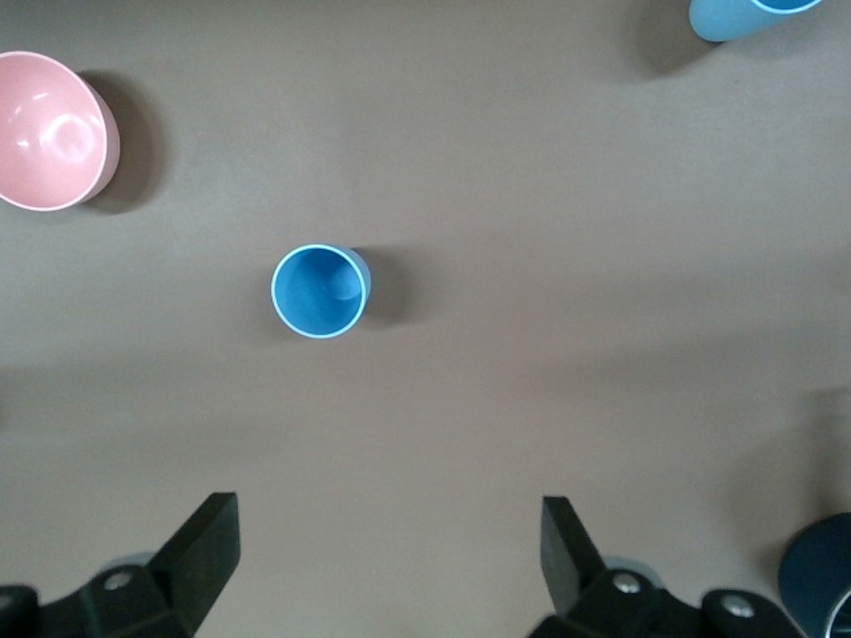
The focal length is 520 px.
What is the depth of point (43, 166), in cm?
50.4
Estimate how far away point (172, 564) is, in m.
0.113
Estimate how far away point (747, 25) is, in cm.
41.8
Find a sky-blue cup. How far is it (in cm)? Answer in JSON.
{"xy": [321, 282], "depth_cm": 52.3}
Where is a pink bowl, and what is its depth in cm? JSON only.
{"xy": [57, 125], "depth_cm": 50.0}
